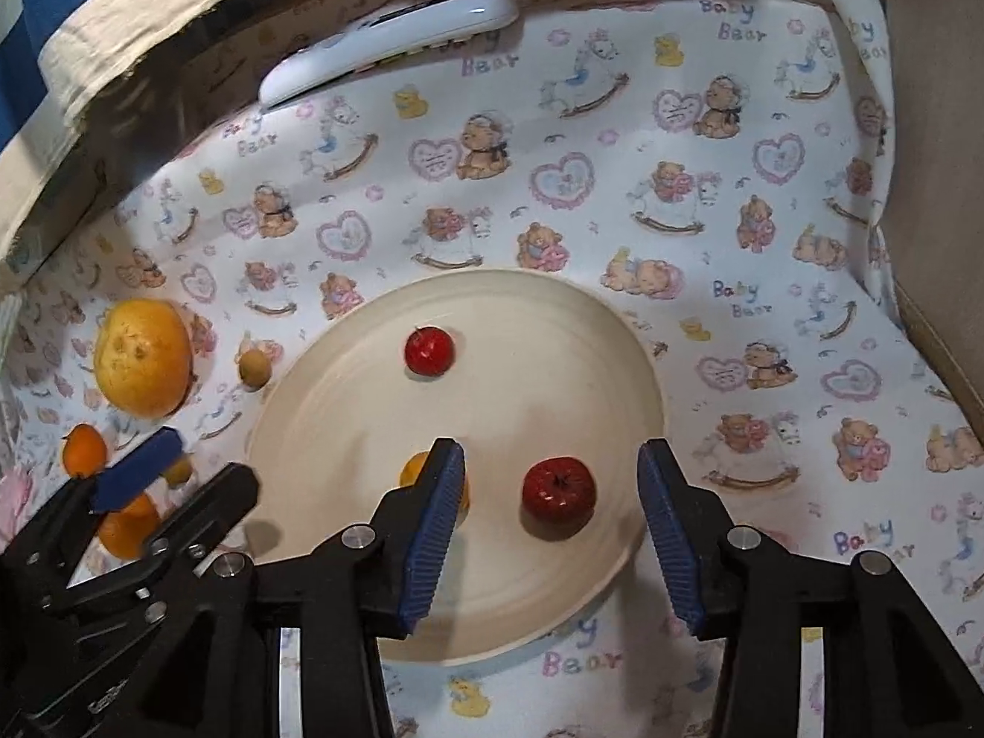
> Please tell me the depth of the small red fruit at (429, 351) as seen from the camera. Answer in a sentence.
In camera coordinates, the small red fruit at (429, 351) has a depth of 21.9 centimeters.
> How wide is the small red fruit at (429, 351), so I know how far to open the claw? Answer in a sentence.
Edge to edge, the small red fruit at (429, 351) spans 2.6 centimeters.
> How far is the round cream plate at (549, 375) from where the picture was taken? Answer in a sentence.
Along the camera's viewing axis, the round cream plate at (549, 375) is 20.9 centimeters out.
